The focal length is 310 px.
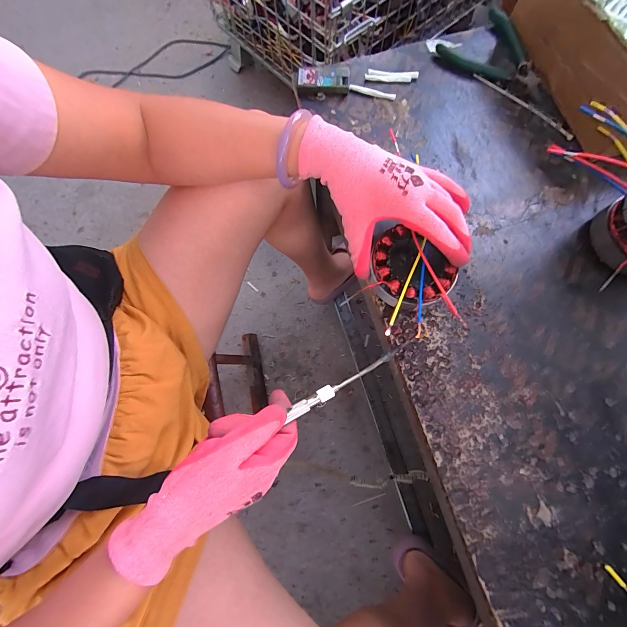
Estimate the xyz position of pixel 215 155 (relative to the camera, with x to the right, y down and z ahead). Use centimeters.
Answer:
(-9.4, -15.1, 29.8)

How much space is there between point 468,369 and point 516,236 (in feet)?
0.540

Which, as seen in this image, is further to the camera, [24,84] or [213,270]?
[213,270]

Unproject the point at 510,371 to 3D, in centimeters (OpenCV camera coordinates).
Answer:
(20.0, 5.9, 31.7)

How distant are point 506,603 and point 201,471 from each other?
28.2 centimetres

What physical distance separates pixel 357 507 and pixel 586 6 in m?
0.943

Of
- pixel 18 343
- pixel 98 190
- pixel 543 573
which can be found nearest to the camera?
pixel 18 343

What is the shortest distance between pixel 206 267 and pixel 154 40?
1.479m

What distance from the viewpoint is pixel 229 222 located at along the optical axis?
14.49 inches

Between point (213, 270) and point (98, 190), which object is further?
point (98, 190)

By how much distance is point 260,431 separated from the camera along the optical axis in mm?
244

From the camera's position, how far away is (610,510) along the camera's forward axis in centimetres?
28.3

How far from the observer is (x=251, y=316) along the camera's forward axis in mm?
919

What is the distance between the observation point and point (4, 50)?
20.3cm

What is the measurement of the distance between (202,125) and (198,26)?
1.400 meters

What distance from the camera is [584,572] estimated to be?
27.1cm

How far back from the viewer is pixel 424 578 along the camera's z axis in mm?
542

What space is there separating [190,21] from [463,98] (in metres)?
1.422

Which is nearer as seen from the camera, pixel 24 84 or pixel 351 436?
pixel 24 84

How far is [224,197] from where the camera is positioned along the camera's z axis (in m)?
0.349

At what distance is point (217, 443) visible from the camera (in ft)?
0.764

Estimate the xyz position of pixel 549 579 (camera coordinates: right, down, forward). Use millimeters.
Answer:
(204, 231, 269)

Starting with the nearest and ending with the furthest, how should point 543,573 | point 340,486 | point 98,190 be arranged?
1. point 543,573
2. point 340,486
3. point 98,190
